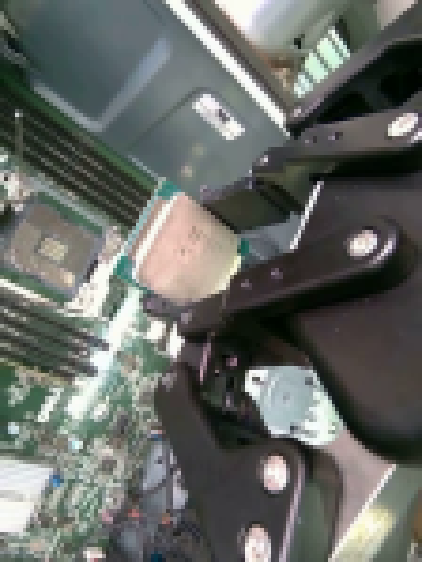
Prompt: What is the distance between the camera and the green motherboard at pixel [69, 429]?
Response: 0.256 m

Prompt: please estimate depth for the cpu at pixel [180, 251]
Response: 0.145 m

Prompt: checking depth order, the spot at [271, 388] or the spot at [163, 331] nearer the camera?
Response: the spot at [271, 388]

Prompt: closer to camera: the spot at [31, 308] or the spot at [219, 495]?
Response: the spot at [219, 495]

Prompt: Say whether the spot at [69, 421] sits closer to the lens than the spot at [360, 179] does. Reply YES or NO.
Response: NO

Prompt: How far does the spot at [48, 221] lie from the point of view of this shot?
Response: 0.245 m

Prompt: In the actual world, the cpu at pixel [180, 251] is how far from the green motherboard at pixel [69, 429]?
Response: 0.188 m

